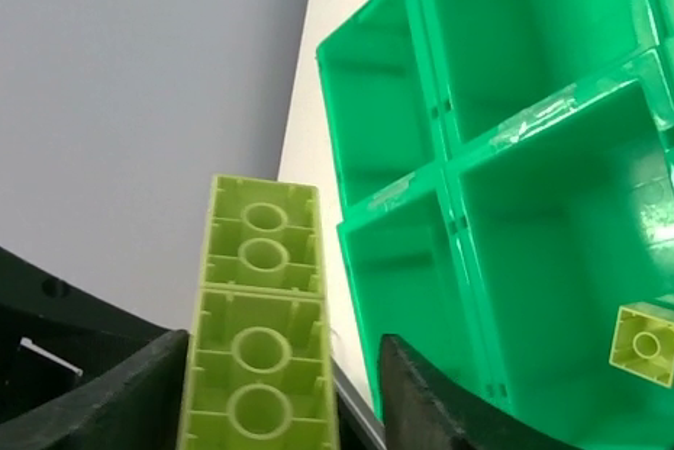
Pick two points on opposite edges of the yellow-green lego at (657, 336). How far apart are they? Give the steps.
Physical span ≈ 3.5 cm
Edge pixels: (647, 379), (664, 308)
Span in the image = √((664 − 647)² + (379 − 308)²) = 73 px
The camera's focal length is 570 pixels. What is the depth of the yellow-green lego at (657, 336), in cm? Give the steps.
Distance from the camera = focal length × physical span ÷ span in the image = 570 × 3.5 ÷ 73 = 27.3 cm
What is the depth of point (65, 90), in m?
0.588
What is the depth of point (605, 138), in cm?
27.4
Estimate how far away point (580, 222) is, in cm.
32.3
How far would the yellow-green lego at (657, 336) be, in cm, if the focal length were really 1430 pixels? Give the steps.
Distance from the camera = focal length × physical span ÷ span in the image = 1430 × 3.5 ÷ 73 = 68.6 cm
